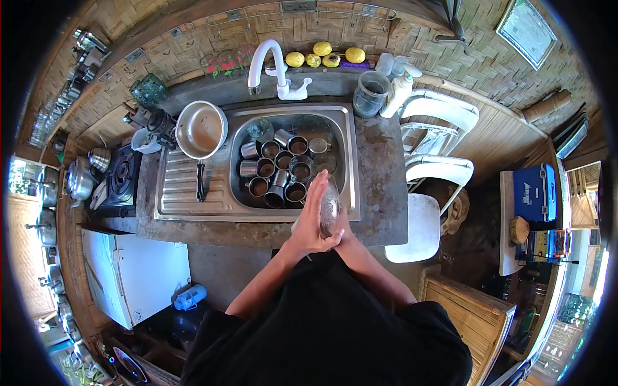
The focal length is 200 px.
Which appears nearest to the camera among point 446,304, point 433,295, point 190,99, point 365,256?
point 365,256

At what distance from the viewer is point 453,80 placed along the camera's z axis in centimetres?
49.6

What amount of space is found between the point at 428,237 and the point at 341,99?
0.859 meters

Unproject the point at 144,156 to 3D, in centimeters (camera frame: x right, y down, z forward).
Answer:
(-71.6, -19.4, 60.8)

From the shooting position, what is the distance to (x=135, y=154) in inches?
24.23

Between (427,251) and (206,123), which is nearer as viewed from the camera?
(206,123)

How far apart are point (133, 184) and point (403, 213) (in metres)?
1.069

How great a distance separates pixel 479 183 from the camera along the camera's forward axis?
42.80 inches

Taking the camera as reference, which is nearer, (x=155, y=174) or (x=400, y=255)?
(x=155, y=174)

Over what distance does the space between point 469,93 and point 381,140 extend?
0.480 m

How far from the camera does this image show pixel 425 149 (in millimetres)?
817

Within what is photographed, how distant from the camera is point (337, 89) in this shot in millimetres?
581

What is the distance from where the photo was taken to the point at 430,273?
119.8 centimetres

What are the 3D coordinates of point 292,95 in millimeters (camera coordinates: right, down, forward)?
(-56, -313, 520)

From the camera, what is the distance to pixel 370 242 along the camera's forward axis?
56.9cm

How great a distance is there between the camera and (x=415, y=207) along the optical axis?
39.77 inches

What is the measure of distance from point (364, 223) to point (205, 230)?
504 millimetres

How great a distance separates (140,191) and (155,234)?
0.657ft

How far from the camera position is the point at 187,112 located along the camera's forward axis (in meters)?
0.514

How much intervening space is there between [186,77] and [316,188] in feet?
2.027

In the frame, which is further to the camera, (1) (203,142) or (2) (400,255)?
(2) (400,255)

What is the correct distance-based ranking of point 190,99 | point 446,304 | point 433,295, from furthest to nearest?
point 433,295, point 446,304, point 190,99

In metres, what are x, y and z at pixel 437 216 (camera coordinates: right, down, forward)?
(0.727, 0.083, 0.977)
